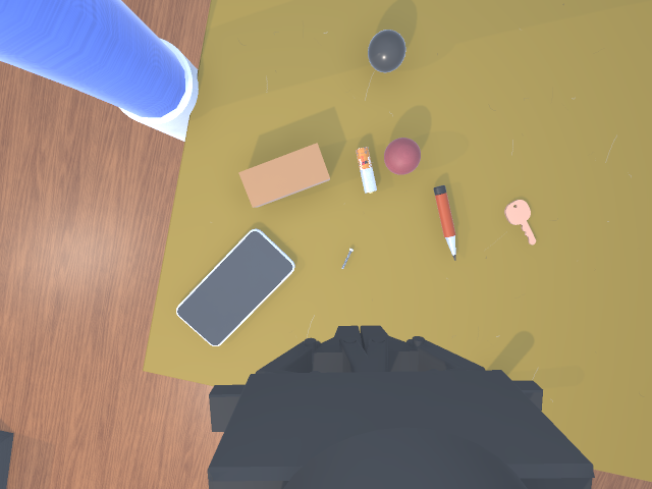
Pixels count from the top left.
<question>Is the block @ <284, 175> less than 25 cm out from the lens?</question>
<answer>No</answer>
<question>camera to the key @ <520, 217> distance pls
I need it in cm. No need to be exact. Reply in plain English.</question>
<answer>The key @ <520, 217> is at a depth of 40 cm.</answer>
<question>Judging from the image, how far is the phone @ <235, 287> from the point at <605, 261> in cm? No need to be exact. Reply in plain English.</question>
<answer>The straight-line distance between the phone @ <235, 287> and the point at <605, 261> is 45 cm.</answer>
